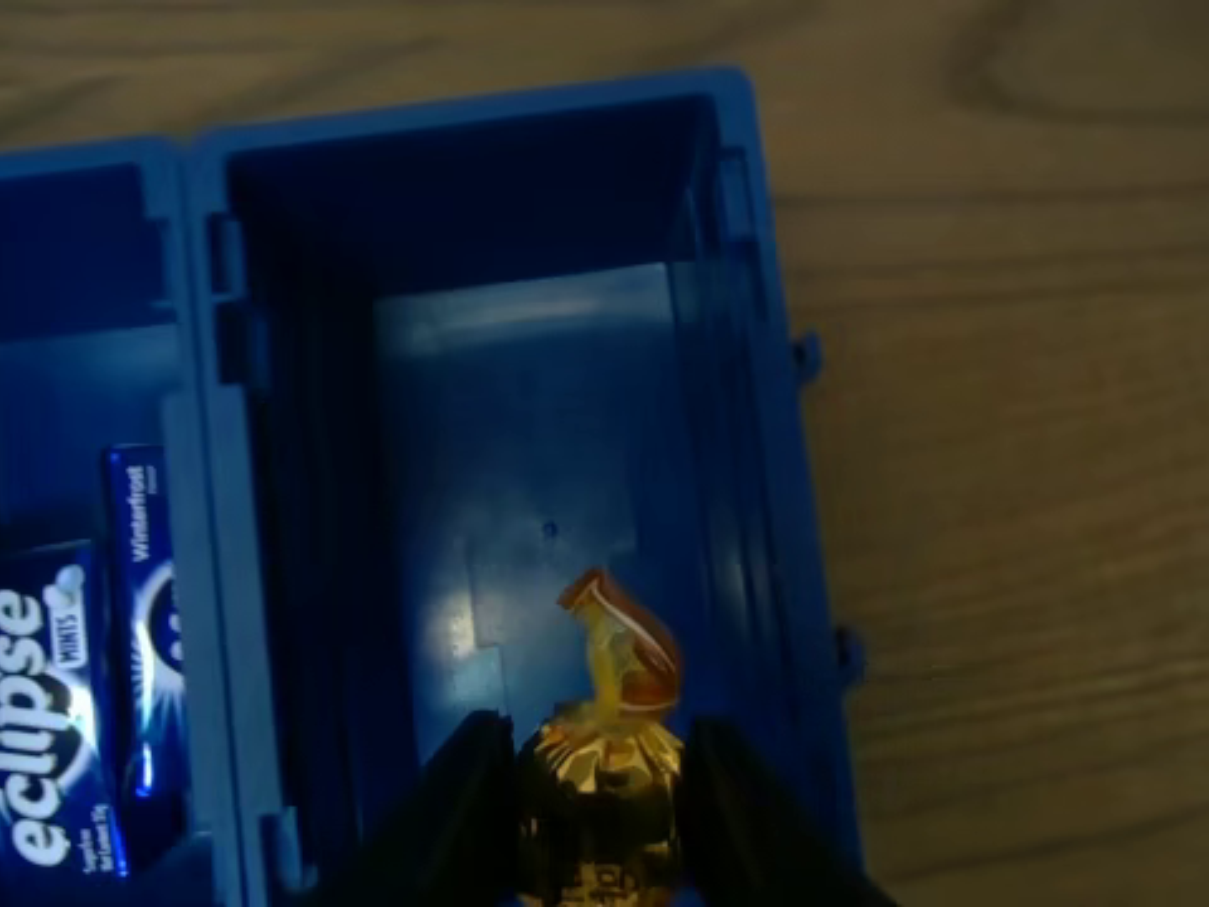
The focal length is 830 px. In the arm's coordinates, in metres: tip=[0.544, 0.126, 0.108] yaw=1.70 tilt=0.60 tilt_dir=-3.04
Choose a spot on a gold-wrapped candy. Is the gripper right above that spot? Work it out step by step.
Gold-wrapped candy: at (615, 661)
Going straight down, the gripper lands at: (612, 714)
Offset right in the image ≈ 0.000 m
Offset up in the image ≈ 0.008 m
Image right, in the arm's axes = (cos(yaw), sin(yaw)) = (cos(1.70), sin(1.70)) = (-0.129, 0.992)
Image up, in the arm's axes = (-sin(yaw), cos(yaw)) = (-0.992, -0.129)
Move = offset right × image right + offset up × image up = 0.000 × (-0.129, 0.992) + 0.008 × (-0.992, -0.129) = (-0.008, -0.001) m
Goal = tip + move = (0.544, 0.126) + (-0.008, -0.001) = (0.536, 0.125) m
Length of the move = √((-0.008)² + (-0.001)²) = 0.008 m
Lined up (within 0.02 m)? 0.008 < 0.02, so yes
